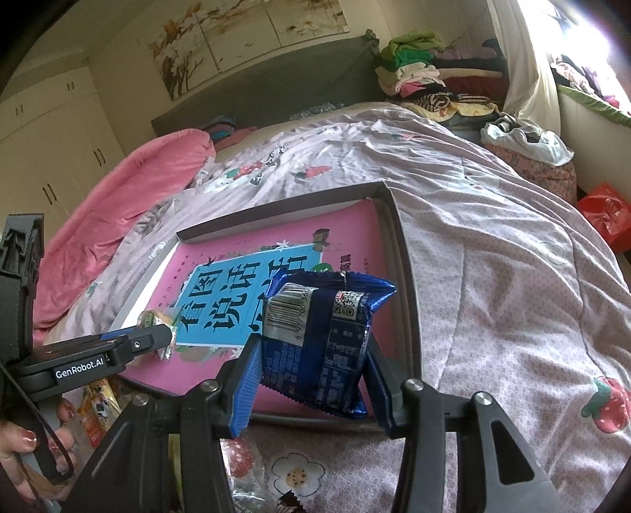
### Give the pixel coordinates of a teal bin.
not found

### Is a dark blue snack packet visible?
yes

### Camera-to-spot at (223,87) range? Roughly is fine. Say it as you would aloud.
one hundred fifty-one centimetres

